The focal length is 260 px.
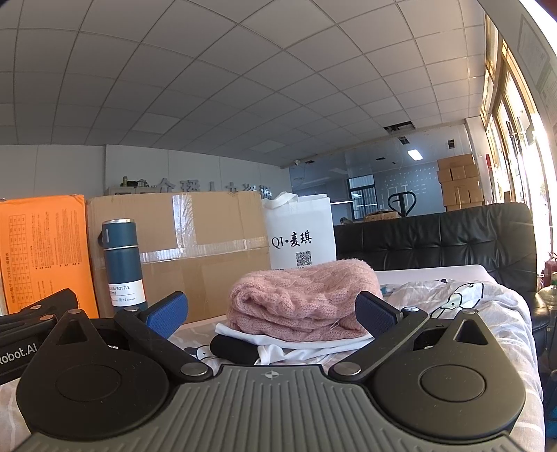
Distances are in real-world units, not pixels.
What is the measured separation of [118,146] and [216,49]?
268.1 centimetres

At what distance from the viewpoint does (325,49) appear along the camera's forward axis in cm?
212.7

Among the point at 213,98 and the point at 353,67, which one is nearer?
the point at 353,67

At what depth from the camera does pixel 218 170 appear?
200.48 inches

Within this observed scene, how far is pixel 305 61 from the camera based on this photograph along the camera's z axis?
234.3 cm

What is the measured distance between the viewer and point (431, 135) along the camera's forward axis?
4337 millimetres

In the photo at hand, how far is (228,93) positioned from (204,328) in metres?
3.10

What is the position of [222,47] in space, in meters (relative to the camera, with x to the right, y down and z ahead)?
(-0.454, -1.731, 1.979)

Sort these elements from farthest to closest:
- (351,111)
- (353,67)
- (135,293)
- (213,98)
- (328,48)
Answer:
1. (351,111)
2. (213,98)
3. (353,67)
4. (328,48)
5. (135,293)

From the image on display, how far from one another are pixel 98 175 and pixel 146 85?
191.0 cm

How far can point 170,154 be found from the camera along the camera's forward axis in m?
4.37

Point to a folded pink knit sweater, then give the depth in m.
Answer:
(303,298), 0.311 m

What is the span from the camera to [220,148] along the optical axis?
4766mm

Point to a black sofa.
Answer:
(452,239)

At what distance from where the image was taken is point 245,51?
2097 millimetres

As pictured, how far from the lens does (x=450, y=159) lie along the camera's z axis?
10.320 ft

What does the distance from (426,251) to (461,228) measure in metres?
0.28

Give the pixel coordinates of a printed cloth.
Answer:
(463, 306)

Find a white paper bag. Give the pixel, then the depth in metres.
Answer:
(300,236), 0.759 metres

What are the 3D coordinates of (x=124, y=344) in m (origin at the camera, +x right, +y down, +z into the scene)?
(-0.052, 0.041, 0.076)

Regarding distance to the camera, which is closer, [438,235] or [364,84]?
[438,235]

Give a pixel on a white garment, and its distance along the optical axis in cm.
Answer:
(288, 347), 30.7 cm
